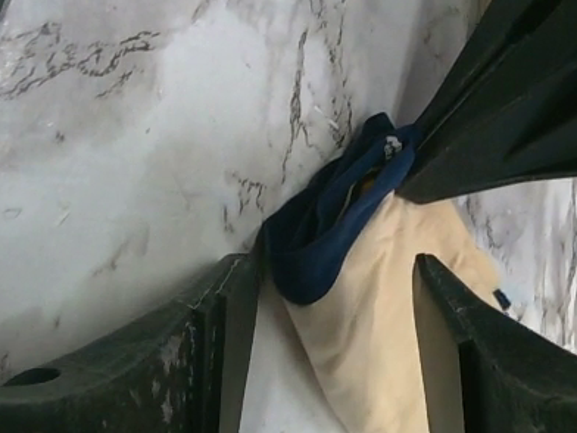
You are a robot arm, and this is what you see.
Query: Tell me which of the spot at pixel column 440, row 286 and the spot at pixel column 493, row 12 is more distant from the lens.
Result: The spot at pixel column 493, row 12.
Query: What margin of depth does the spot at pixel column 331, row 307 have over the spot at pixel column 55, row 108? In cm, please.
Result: 3.2 centimeters.
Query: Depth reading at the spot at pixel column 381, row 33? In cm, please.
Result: 19.9 centimeters.
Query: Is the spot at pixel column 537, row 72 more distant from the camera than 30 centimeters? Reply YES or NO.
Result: NO.
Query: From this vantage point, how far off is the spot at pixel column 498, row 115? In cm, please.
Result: 16.2 centimeters.
